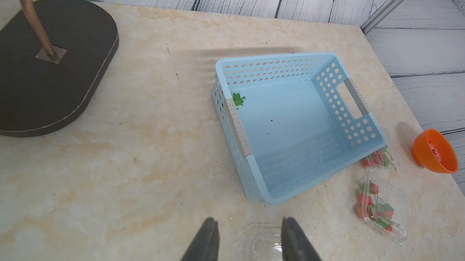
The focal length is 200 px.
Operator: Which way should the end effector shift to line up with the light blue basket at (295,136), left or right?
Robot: Right.
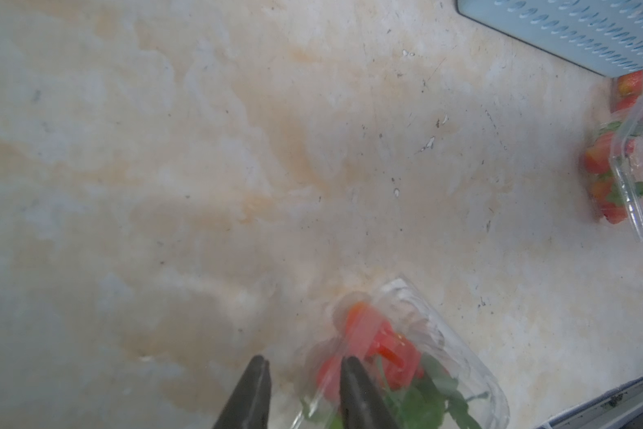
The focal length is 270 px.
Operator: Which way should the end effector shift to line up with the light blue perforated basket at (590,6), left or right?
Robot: Right.
